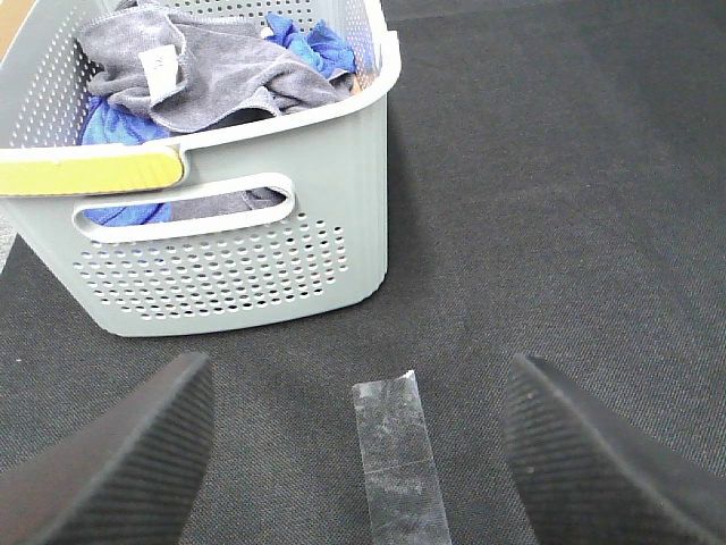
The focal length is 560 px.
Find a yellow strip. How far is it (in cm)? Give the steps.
Location: (90, 174)
Opposite edges: (91, 147), (92, 194)
Apparent size = √((92 − 91)² + (194 − 147)²) = 47 px
Physical size ≈ 2.4 cm
Depth = focal length × physical size / apparent size = 560 × 2.4 / 47 = 28.6 cm
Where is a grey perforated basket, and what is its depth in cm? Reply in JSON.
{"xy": [227, 261], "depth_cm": 34.8}
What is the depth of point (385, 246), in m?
0.411
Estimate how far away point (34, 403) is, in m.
0.393
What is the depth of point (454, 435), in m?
0.361
